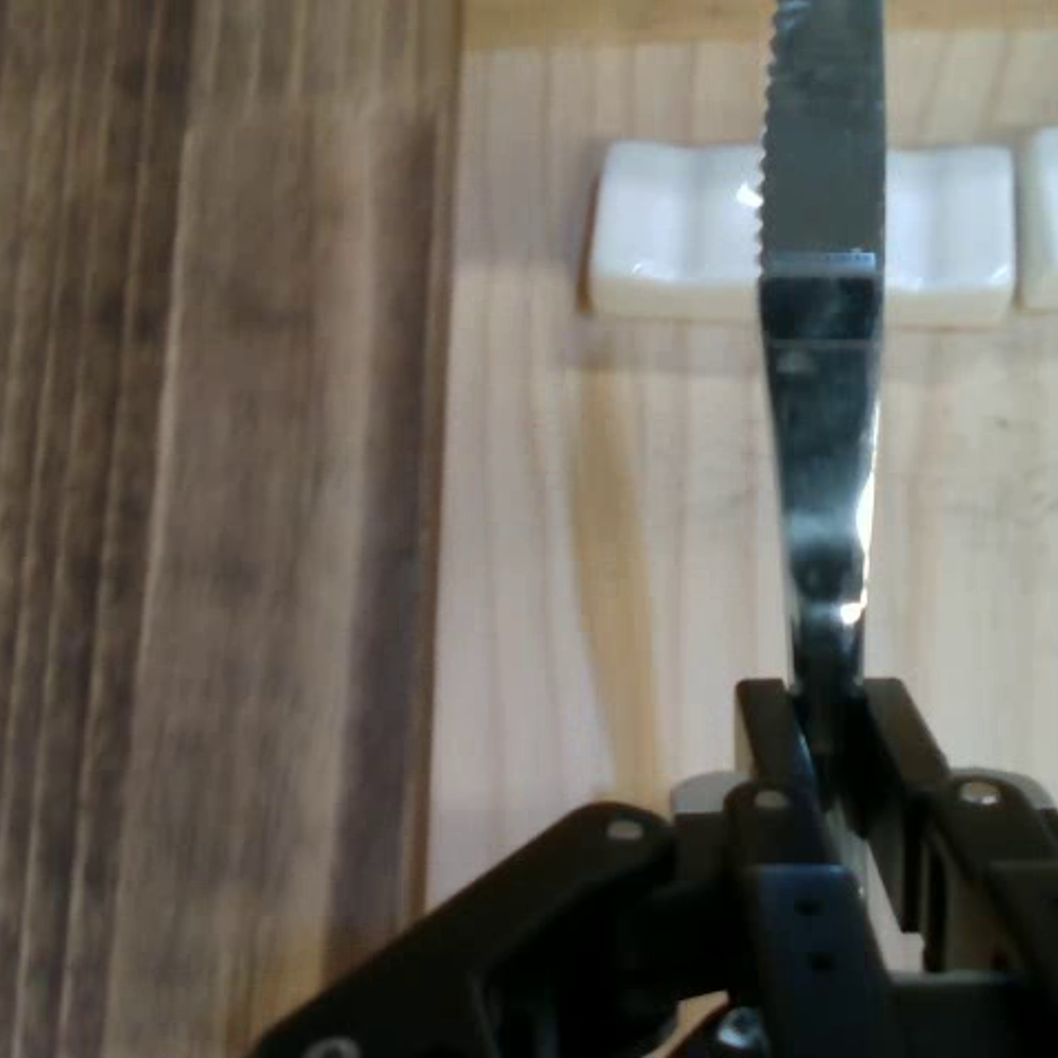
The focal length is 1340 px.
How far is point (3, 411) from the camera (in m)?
0.241
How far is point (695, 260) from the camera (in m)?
0.334
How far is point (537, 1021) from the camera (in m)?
0.122
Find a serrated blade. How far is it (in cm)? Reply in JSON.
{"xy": [826, 138], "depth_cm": 15.2}
